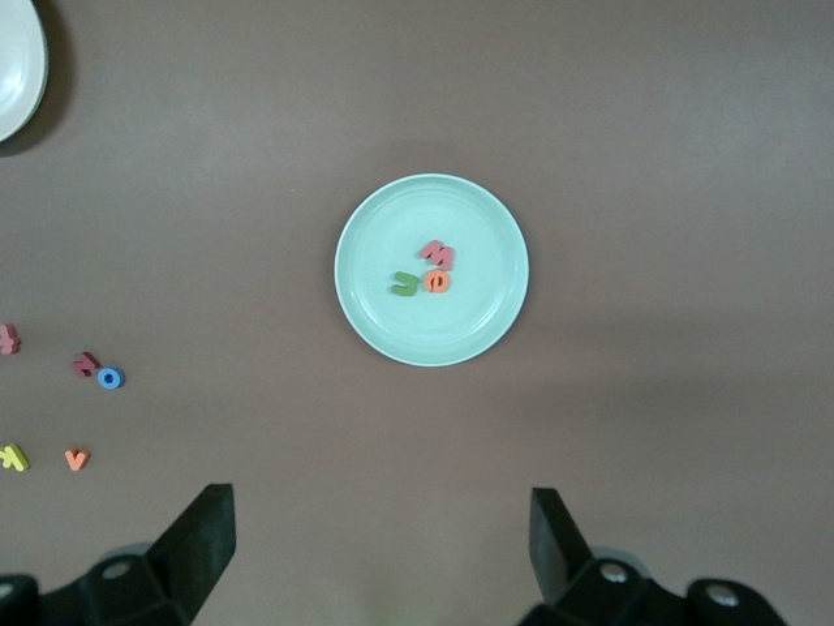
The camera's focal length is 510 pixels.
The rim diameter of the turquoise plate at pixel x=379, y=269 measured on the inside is 18.9 cm.
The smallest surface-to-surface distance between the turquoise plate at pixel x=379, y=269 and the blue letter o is 26.8 cm.
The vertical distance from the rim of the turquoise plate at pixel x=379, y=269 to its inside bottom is 1.8 cm.
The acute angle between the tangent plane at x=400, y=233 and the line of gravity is 88°.
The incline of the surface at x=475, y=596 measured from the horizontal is 0°.
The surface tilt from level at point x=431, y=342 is 19°.
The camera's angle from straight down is 12°.
